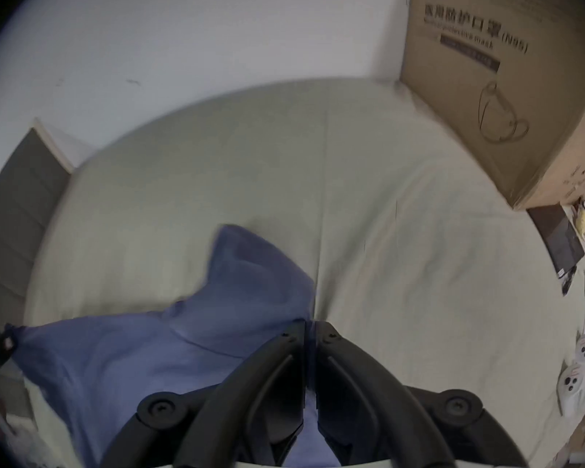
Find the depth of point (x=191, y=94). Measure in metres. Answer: ~0.550 metres
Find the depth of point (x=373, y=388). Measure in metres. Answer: ~0.051 metres
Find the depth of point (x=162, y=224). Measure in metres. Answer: ~0.298 metres
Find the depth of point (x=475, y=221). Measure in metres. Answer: ~0.238 metres
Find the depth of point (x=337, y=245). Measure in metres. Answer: ~0.245 metres
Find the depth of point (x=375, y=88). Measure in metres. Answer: ~0.483 metres
